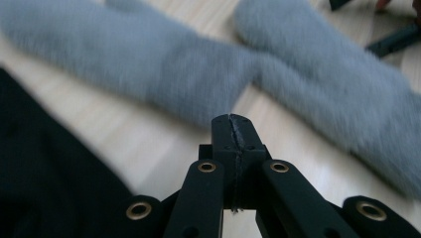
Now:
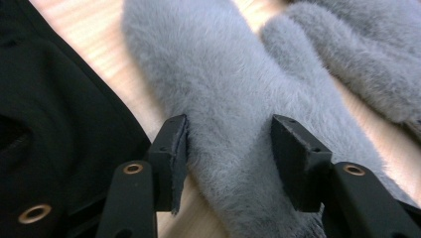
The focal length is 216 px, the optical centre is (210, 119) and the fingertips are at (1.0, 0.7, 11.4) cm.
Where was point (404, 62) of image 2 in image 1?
[342, 102]
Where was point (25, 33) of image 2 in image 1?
[22, 120]
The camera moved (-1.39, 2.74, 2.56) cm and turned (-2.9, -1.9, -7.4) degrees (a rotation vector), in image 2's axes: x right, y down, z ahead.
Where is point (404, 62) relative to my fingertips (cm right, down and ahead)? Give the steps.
Same point in image 1: (342, 102)
Lens distortion: small
Corrected for the turn = (342, 102) rotated by (2.9, 1.9, 7.4) degrees = (354, 109)
Parallax in x = 354 − 404 = -50 px
Pixels from centre = 354 − 210 = 144 px
Depth = (focal length × move right − pixels from centre × move ahead) ÷ parallax = (216 × (-1.39) − 144 × 2.56) ÷ (-50) = (-300.24 − 368.64) ÷ (-50) = -668.88 ÷ (-50) = 13.4 cm
Right of the camera = (x − centre x) × depth ÷ focal length = (404 − 210) × 13.4 ÷ 216 = 12.0 cm
Down from the camera = (y − centre y) × depth ÷ focal length = (62 − 119) × 13.4 ÷ 216 = -3.5 cm
Offset = (right, down, depth) − fingertips = (12.0, -3.5, 13.4) − (1.0, 0.7, 11.4) = (11.0, -4.2, 2.0) cm
Between the fingers? no
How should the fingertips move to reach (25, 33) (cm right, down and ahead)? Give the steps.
Same point in image 1: (22, 120)
Lens distortion: small
Corrected for the turn = (22, 120) rotated by (2.9, 1.9, 7.4) degrees = (36, 86)
Parallax in y = 86 − 33 = 53 px
Pixels from centre = 86 − 119 = -33 px
Depth = (focal length × move down − pixels from centre × move ahead) ÷ parallax = (216 × 2.74 − (-33) × 2.56) ÷ 53 = (591.84 − (-84.48)) ÷ 53 = 676.32 ÷ 53 = 12.8 cm
Right of the camera ≈ -11.1 cm
Down from the camera ≈ -5.2 cm
Offset = (right, down, depth) − fingertips = (-11.1, -5.2, 12.8) − (1.0, 0.7, 11.4) = (-12.1, -5.9, 1.4) cm
Between the fingers? no
